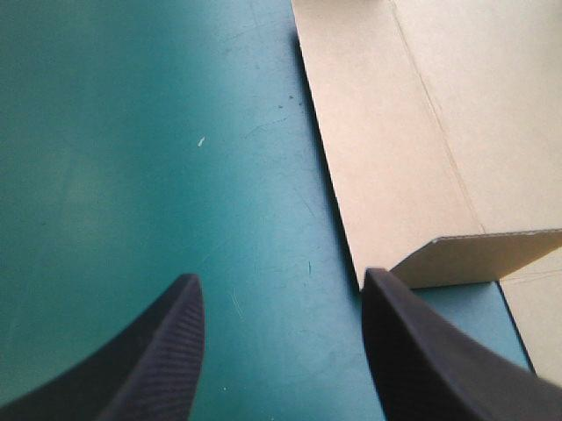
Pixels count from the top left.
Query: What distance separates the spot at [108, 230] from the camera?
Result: 306 millimeters.
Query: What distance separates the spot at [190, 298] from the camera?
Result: 104 millimeters.
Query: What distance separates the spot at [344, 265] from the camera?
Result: 292 millimeters.
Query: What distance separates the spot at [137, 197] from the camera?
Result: 318 millimeters.
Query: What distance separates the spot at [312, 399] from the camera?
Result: 254 millimeters.
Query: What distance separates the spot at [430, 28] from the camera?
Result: 393 millimeters.
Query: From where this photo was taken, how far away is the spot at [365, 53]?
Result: 381 millimeters.
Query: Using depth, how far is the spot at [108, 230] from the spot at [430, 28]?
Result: 321 millimeters.
